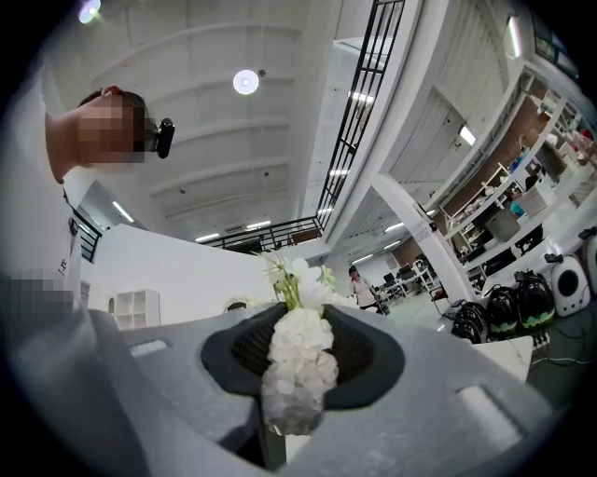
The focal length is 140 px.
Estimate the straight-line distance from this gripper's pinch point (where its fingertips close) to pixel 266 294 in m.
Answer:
1.87

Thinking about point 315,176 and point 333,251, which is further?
point 315,176

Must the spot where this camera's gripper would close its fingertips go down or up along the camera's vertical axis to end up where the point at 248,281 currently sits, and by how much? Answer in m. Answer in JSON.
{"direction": "down", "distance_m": 0.566}

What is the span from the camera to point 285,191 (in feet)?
21.18

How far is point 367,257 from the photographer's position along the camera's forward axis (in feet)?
20.81

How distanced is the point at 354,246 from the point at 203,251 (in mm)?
4641

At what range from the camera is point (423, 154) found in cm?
210.2

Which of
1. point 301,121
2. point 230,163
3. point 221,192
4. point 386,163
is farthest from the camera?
point 221,192

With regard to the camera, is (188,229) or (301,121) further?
(188,229)

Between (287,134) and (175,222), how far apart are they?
6.13 meters

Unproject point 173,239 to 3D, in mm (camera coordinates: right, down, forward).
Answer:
(-2158, 57, 1914)

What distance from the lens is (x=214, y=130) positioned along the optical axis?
3441 millimetres

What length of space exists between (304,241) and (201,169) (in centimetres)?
453.3

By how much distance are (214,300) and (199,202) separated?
17.172 feet

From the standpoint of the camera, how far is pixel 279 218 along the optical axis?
765.1cm

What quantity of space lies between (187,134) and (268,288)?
513.5cm

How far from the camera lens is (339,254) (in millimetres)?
5269

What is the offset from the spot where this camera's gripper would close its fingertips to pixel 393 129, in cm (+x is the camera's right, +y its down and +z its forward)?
(115.9, -140.0, 122.2)

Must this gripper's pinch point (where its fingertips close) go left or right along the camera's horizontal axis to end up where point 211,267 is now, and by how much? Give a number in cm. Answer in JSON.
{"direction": "left", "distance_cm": 128.6}

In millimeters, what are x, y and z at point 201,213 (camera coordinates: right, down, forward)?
(-4475, -1020, 5545)

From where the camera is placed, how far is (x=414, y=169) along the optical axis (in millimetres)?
2433

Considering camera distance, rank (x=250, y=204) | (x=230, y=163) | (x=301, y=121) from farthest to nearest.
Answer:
(x=250, y=204)
(x=230, y=163)
(x=301, y=121)

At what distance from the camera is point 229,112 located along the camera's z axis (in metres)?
3.19

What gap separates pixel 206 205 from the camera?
535.4 centimetres

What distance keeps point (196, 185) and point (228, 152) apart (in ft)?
5.95

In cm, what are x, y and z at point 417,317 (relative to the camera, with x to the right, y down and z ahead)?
(290.0, 201.5, 264.8)

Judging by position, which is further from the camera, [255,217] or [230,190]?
[255,217]
